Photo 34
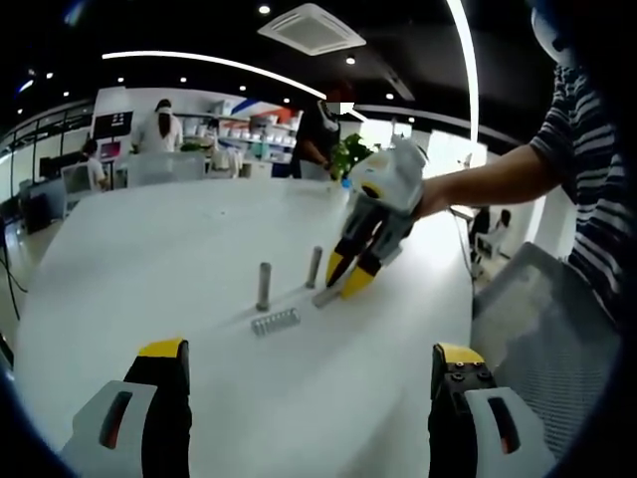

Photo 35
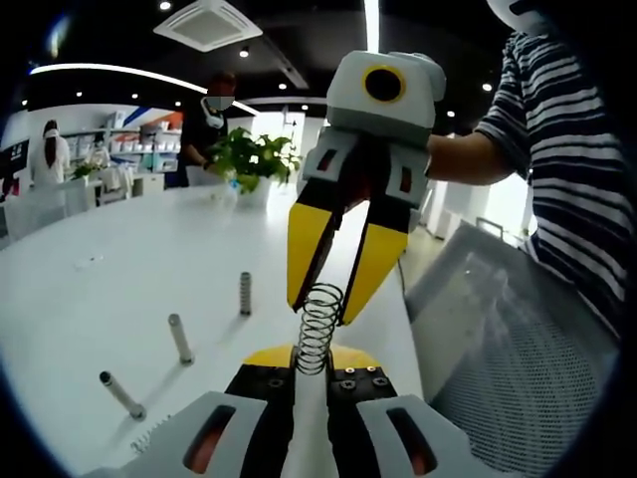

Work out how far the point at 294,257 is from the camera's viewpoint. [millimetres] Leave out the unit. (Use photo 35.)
90
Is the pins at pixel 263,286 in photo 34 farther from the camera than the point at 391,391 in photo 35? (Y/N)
Y
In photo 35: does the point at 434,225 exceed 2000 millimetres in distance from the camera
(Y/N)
Y
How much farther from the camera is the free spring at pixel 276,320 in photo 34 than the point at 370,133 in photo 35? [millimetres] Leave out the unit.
73
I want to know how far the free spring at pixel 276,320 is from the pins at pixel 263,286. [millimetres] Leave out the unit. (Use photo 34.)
39
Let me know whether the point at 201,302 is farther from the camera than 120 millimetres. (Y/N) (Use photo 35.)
Y
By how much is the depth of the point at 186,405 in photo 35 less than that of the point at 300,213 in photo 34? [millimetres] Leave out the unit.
517
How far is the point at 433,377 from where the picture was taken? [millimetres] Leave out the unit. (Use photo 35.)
188
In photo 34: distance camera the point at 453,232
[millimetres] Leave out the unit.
887
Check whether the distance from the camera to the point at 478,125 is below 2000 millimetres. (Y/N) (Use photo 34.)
N
